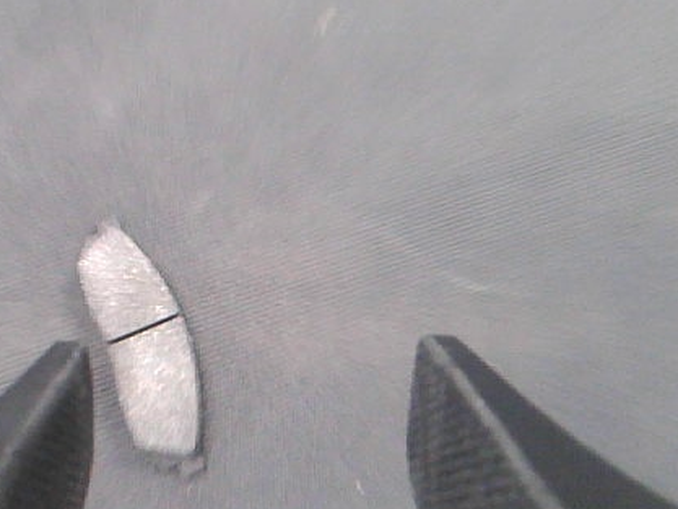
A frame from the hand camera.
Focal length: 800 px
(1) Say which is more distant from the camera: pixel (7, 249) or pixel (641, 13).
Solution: pixel (641, 13)
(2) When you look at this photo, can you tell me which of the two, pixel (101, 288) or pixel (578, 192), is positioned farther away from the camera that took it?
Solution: pixel (578, 192)
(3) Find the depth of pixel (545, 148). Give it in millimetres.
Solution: 403
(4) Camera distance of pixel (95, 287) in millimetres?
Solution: 338
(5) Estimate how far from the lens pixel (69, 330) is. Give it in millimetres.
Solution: 342
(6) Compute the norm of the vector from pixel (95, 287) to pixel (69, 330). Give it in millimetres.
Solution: 23
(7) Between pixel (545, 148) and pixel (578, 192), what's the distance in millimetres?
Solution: 26
